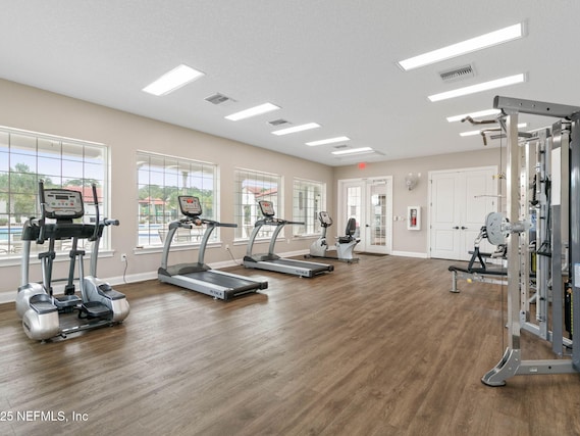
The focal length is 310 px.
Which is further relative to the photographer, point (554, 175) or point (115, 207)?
point (115, 207)

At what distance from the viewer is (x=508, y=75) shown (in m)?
3.53

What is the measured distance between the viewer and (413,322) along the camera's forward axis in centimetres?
327

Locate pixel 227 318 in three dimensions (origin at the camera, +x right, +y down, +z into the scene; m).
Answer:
(-0.69, 1.12, 3.46)

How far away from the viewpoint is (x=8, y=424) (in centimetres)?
172

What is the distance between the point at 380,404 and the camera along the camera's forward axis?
1.83 metres

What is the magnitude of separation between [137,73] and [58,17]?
104 cm

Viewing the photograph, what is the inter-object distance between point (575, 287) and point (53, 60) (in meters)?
5.35

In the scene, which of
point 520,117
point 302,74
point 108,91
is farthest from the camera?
point 520,117

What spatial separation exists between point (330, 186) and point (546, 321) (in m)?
7.77

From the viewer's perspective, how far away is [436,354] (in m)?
2.49

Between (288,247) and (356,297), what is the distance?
4282 mm

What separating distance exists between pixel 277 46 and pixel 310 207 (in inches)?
262

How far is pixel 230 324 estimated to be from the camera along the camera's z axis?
10.7ft

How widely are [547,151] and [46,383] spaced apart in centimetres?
431

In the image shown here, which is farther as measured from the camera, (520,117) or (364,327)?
(520,117)

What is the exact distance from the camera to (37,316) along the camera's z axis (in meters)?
2.76

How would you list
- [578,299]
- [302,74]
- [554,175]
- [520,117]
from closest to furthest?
1. [578,299]
2. [554,175]
3. [302,74]
4. [520,117]

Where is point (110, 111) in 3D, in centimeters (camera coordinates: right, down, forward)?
(-286, -169, 501)

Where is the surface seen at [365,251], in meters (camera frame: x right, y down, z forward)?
(2.37, 1.05, 9.52)

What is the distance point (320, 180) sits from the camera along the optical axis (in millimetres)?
9680

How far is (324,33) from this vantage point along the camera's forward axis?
111 inches

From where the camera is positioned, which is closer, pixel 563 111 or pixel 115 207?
pixel 563 111
